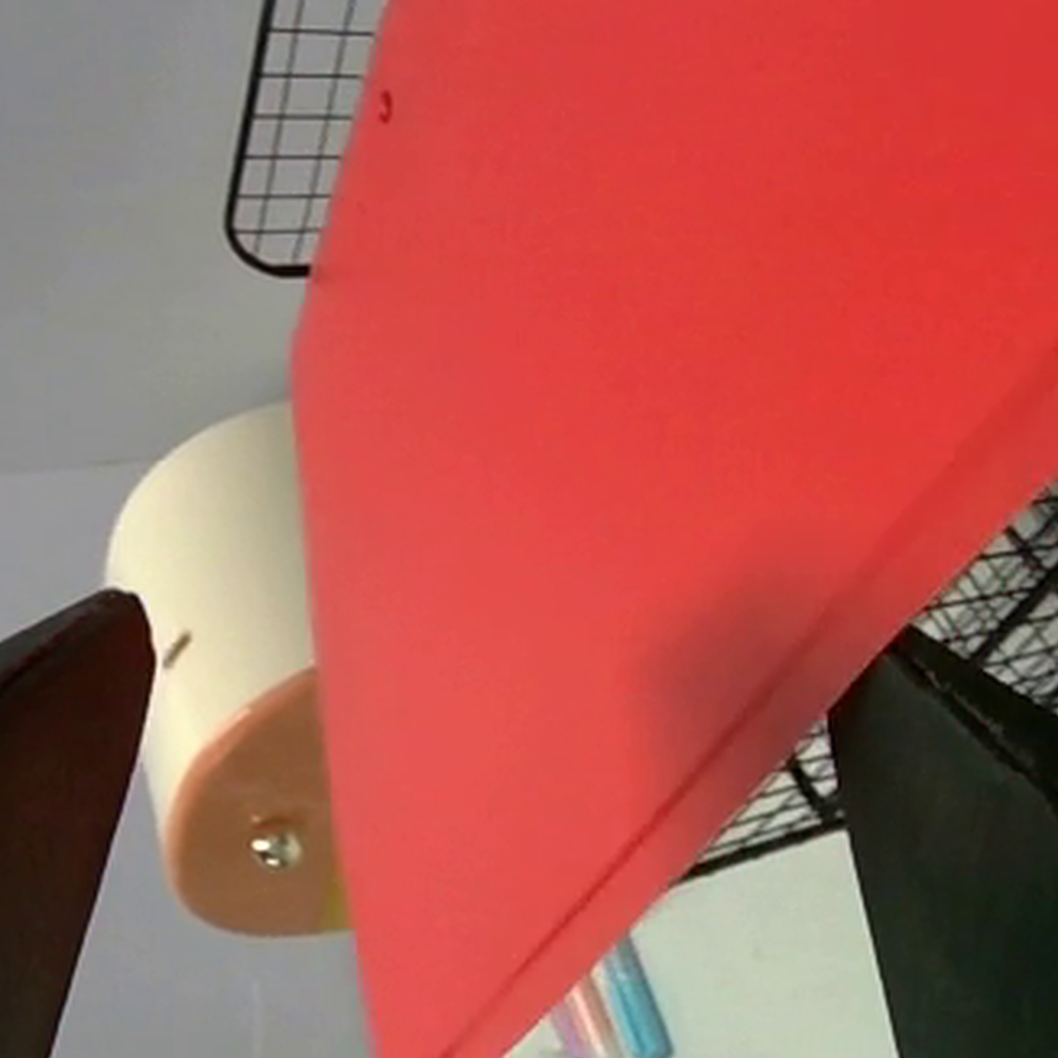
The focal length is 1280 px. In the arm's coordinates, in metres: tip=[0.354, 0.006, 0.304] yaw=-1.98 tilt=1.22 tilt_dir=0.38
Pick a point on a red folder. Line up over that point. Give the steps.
Red folder: pixel (874, 53)
Going straight down, the gripper lands at: (669, 597)
Error right in the picture ≈ 0.027 m
Error up in the picture ≈ 0.063 m
Picture right, in the arm's axes = (cos(yaw), sin(yaw)) = (cos(-1.98), sin(-1.98)) = (-0.398, -0.917)
Picture up, in the arm's axes = (-sin(yaw), cos(yaw)) = (0.917, -0.398)
Move = error right * picture right + error up * picture up = 0.027 * (-0.398, -0.917) + 0.063 * (0.917, -0.398) = (0.047, -0.050) m
Target = tip + move = (0.354, 0.006) + (0.047, -0.050) = (0.401, -0.044) m
Distance to move = sqrt(0.047^2 + (-0.050)^2) = 0.069 m
Already lined up (within 0.02 m)? 0.069 >= 0.02, so no
